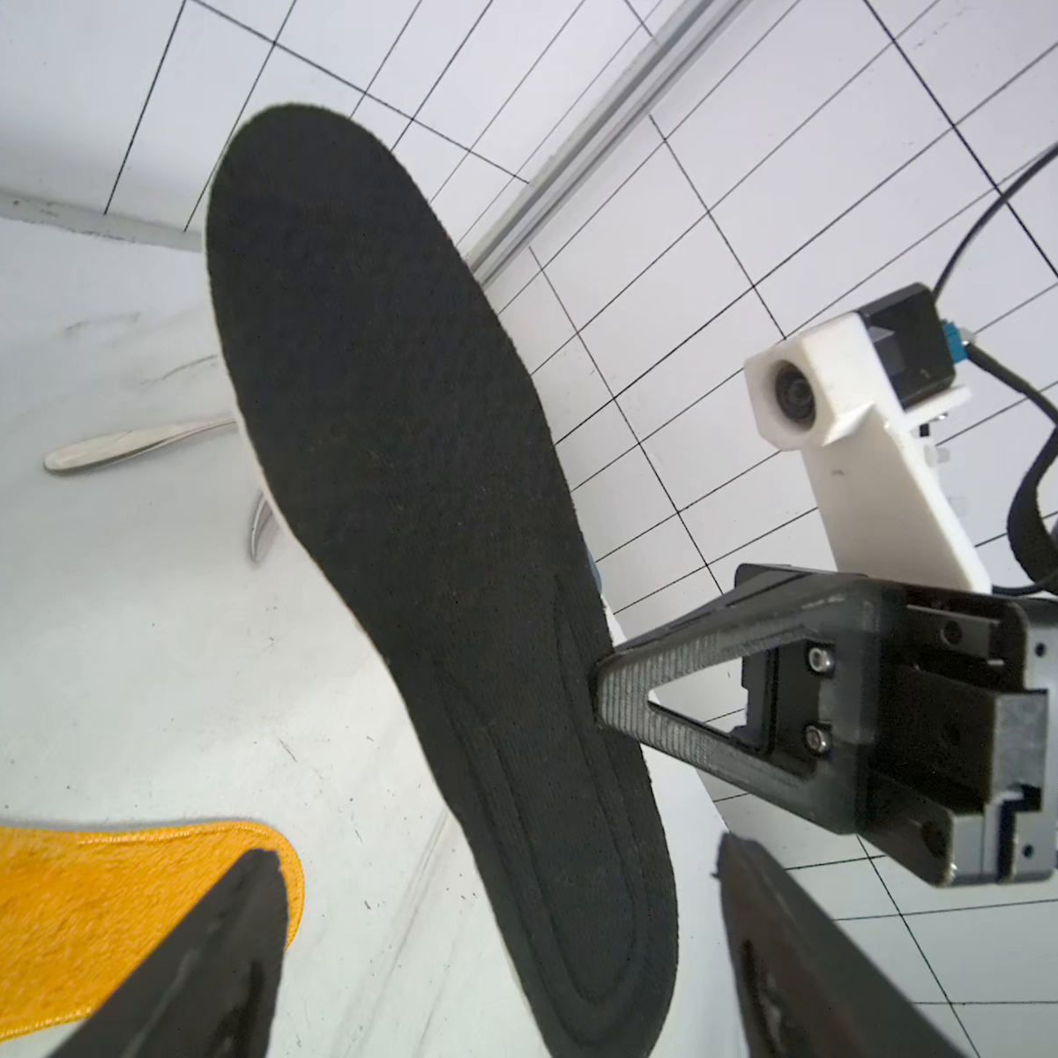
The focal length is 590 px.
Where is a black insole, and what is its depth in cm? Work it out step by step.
Pixel: (434, 550)
Endpoints: (244, 125), (671, 976)
Size in the image = √((671 - 244)² + (976 - 125)²) = 952 px
Actual size ≈ 18.8 cm
Depth = focal length × actual size / size in the image = 590 × 18.8 / 952 = 11.7 cm
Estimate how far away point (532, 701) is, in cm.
13.0
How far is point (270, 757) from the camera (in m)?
0.31
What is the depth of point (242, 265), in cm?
9.5
